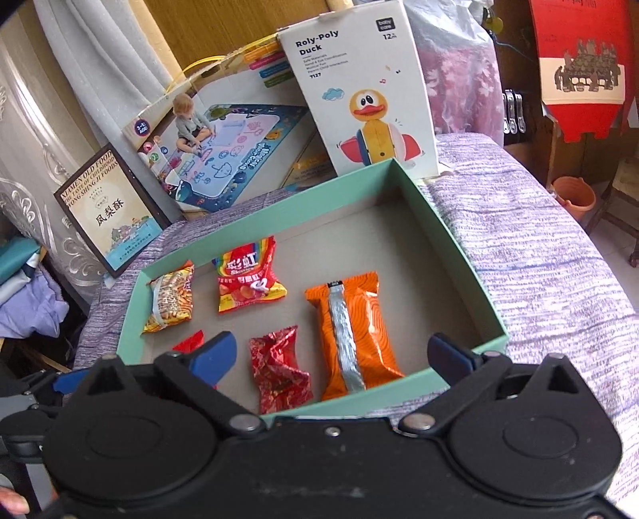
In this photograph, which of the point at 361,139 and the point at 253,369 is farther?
the point at 361,139

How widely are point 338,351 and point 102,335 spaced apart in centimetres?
43.2

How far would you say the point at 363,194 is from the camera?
345 mm

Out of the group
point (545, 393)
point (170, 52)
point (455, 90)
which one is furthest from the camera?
point (455, 90)

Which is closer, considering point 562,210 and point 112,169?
point 562,210

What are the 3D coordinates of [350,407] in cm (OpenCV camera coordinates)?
(1.3, 9.8, 18.6)

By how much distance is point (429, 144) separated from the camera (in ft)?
1.085

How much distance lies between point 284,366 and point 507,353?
17.8cm

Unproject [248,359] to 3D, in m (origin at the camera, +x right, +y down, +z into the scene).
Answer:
(-0.082, 0.096, 0.278)

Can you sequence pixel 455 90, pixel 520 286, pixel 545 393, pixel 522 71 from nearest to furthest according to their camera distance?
pixel 545 393 < pixel 520 286 < pixel 455 90 < pixel 522 71

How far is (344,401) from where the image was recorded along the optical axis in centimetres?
17.1

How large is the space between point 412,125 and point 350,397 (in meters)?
0.296

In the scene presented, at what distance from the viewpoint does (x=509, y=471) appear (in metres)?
0.036

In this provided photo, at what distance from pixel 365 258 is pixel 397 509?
0.920ft

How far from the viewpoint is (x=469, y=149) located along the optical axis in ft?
1.314

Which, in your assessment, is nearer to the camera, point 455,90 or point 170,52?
point 170,52

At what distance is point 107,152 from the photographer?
404mm

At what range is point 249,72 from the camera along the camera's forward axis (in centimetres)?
33.2

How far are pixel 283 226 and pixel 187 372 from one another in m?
0.294

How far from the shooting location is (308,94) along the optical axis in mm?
299

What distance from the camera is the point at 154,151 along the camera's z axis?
40.2 centimetres

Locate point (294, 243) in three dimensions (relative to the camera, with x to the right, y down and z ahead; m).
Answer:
(-0.044, -0.024, 0.356)

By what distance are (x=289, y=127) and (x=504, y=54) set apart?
1.868 feet
